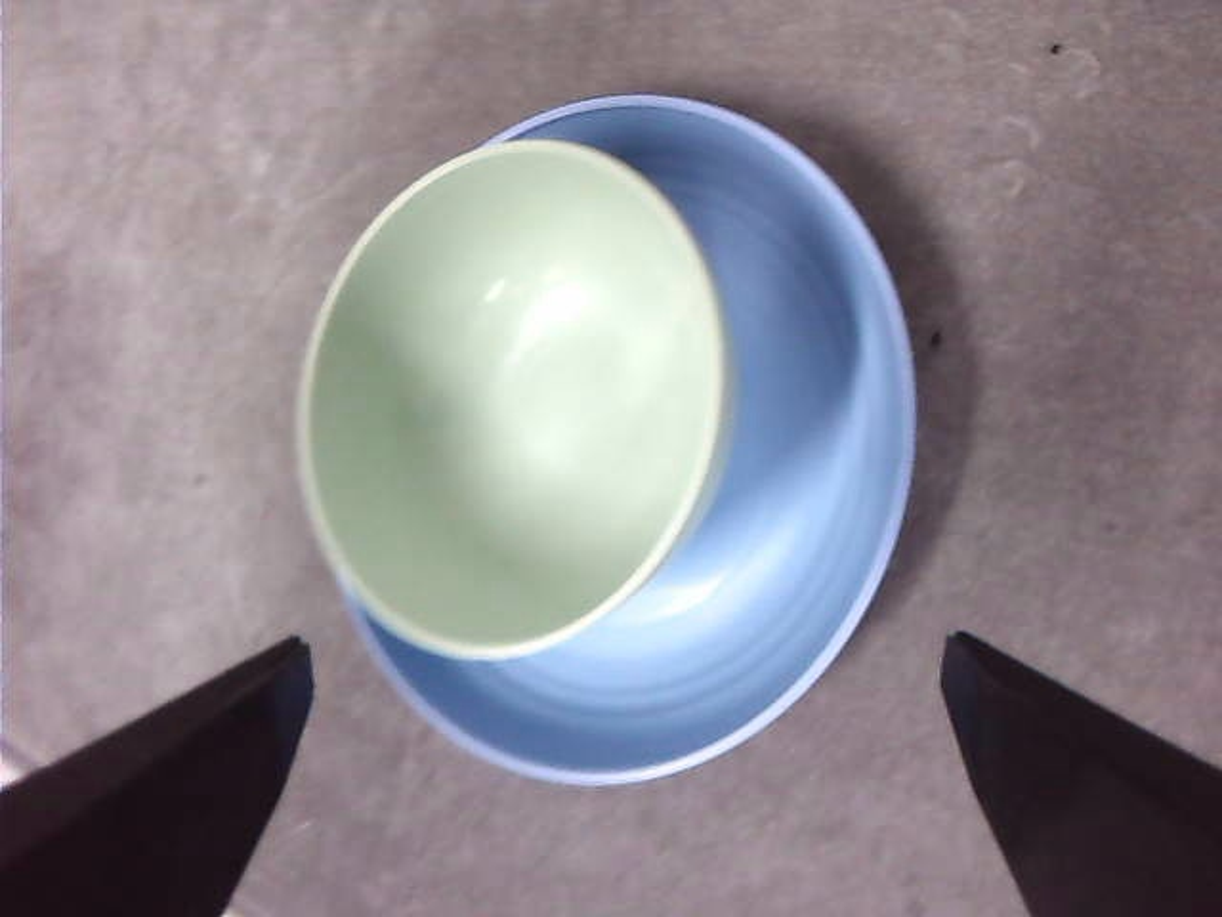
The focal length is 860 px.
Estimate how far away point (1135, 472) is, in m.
0.210
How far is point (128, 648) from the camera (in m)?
0.378
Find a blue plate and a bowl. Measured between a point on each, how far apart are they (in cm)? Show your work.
Blue plate: at (760, 597), depth ≈ 24.6 cm
Bowl: at (510, 415), depth ≈ 29.1 cm
Gap across the image ≈ 9.5 cm
Depth gap = 29.1 − 24.6 = 4.5 cm
Straight-line distance = √(gap across the image² + depth gap²) = √(9.5² + 4.5²) = 10.5 cm
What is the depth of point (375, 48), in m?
0.341
